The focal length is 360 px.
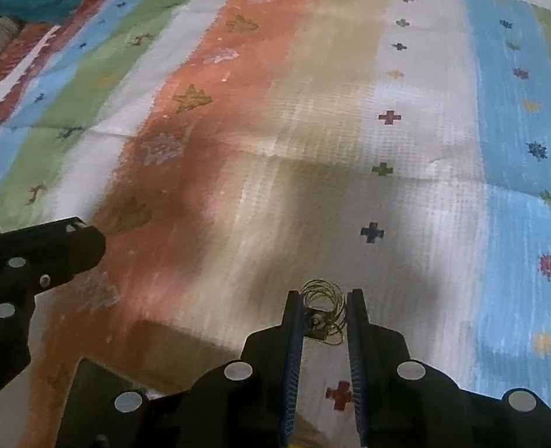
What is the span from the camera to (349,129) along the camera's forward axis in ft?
0.966

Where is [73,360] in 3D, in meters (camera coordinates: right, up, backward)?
(-0.157, -0.101, -0.227)

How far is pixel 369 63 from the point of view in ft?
1.087

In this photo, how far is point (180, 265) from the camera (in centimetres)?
25.8

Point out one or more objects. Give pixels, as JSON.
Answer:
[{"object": "thin gold wire coil", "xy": [323, 296]}]

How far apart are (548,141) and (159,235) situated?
35.6cm

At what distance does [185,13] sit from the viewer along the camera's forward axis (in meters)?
0.428

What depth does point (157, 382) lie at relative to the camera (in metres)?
0.222

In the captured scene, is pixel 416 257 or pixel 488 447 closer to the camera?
pixel 488 447

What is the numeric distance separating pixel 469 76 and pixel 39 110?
524mm

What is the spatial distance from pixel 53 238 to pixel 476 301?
9.67 inches

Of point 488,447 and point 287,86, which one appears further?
point 287,86

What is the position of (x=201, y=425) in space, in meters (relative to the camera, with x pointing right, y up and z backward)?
(-0.017, -0.041, -0.065)

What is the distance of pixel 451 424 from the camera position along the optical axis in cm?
5.7

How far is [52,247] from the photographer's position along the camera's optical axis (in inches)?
4.79

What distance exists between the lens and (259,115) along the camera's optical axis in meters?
0.315

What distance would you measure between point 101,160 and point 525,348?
0.389 metres
